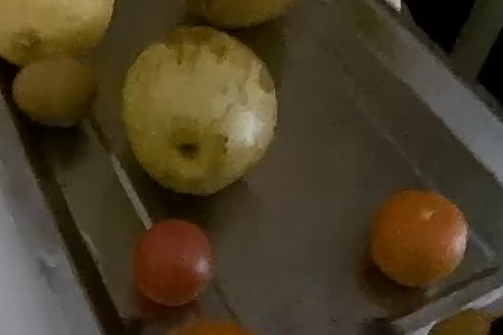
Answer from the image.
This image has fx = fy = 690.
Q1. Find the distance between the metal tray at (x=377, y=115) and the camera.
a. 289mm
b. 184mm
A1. a

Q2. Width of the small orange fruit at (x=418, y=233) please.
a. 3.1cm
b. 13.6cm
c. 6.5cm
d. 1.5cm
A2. a

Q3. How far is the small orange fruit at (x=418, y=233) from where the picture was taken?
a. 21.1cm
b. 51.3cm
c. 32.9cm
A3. a

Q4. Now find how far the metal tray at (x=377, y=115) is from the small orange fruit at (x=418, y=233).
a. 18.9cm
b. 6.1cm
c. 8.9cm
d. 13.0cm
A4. c

